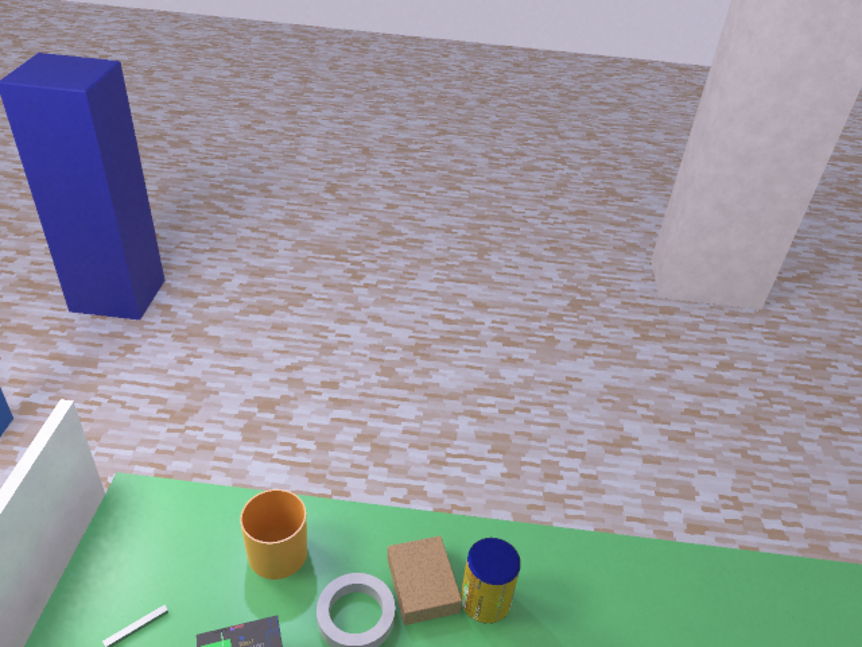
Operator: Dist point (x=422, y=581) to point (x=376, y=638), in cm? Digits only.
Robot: 10.2
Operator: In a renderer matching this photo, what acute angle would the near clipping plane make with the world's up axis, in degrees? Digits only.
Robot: 40
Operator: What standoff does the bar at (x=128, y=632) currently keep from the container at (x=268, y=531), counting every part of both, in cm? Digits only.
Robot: 12.6
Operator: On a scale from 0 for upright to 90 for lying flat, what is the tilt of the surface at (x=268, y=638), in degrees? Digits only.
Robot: 90
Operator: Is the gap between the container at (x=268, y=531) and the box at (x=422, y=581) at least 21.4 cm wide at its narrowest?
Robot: nope
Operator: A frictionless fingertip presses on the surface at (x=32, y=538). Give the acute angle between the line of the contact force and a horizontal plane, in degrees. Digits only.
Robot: 0
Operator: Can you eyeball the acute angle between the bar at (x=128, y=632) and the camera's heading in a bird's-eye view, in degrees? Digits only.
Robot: 47
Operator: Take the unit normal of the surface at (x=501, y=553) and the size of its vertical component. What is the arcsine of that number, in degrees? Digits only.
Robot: 90
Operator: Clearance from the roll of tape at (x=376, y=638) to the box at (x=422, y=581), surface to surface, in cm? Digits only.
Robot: 0.9
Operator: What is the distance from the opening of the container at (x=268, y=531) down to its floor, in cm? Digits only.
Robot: 9.1
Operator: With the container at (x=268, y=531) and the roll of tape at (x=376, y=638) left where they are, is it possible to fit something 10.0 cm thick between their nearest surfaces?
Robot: nope
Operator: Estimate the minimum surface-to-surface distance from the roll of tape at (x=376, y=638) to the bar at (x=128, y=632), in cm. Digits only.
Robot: 20.8
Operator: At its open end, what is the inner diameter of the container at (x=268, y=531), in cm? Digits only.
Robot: 8.8
